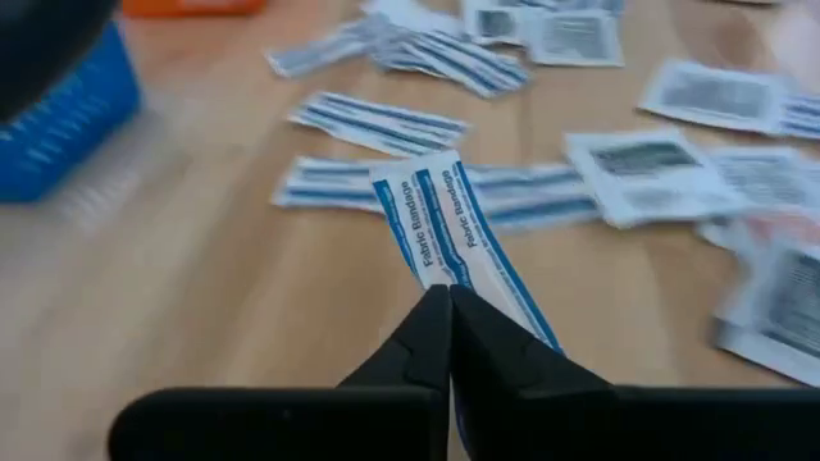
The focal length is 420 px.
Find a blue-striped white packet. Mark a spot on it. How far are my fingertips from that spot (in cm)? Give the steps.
Where the fingertips would meet: pixel (451, 306), depth ≈ 11.0 cm
Blue-striped white packet: pixel (449, 242), depth ≈ 15.2 cm
Ahead = object depth − fingertip depth = 15.2 − 11.0 = 4.2 cm
Right of the fingertips ≈ 0.3 cm
Down from the fingertips ≈ -1.6 cm
Straight-line distance = √(ahead² + right² + down²) = √(4.2² + 0.3² + (-1.6)²) = 4.5 cm
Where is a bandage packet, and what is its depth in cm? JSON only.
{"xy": [701, 95], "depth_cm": 19.7}
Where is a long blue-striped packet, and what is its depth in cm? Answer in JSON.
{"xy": [400, 132], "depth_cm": 20.2}
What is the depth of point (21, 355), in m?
0.139
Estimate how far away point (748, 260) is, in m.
0.136
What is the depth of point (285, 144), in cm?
20.5
